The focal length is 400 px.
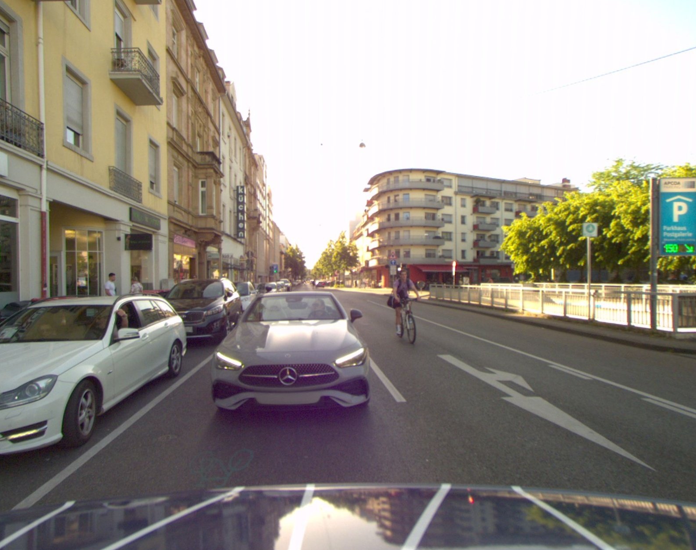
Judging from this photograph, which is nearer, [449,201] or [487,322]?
[487,322]

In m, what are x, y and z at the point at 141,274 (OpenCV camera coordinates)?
(-11.24, -0.01, 20.64)

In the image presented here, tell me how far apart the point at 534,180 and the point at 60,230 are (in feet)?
274

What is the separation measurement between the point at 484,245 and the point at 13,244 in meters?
65.9

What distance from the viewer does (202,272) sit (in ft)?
81.2

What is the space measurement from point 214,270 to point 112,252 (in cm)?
1565

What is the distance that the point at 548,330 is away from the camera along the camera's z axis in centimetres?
1345

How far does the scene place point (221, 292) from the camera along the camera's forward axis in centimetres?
1075

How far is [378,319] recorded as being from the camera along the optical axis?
16.4 metres

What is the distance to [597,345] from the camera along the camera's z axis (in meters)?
11.0

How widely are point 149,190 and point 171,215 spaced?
2.81 metres

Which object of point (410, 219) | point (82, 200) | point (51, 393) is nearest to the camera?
point (51, 393)

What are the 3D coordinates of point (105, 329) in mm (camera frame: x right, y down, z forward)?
(-2962, 664, 4586)

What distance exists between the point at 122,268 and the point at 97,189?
3.05 metres

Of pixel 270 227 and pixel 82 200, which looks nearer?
pixel 82 200

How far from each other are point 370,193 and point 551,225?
39.6 m

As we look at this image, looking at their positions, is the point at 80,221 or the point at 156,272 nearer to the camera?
the point at 80,221

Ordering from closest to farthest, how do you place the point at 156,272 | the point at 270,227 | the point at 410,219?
1. the point at 156,272
2. the point at 410,219
3. the point at 270,227

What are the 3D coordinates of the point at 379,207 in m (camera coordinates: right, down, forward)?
(4.46, -10.45, 63.75)

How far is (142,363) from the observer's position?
16.8 ft

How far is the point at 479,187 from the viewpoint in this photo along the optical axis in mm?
68974

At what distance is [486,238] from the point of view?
69.9m

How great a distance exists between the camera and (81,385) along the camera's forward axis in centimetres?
374
